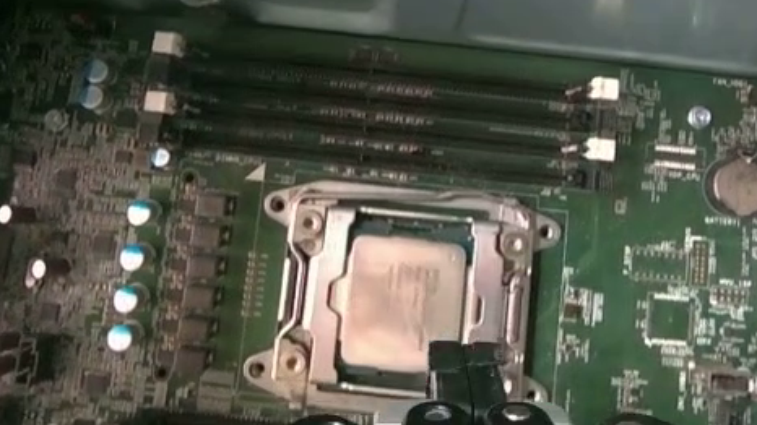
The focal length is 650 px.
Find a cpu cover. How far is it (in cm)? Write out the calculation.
Pixel: (515, 271)
Edge pixels: (283, 286), (528, 317)
Apparent size = √((528 - 283)² + (317 - 286)²) = 247 px
Real size ≈ 8.3 cm
Depth = focal length · real size / apparent size = 650 · 8.3 / 247 = 21.8 cm
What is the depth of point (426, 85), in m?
0.23
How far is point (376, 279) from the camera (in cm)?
21.4
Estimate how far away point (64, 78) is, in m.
0.23
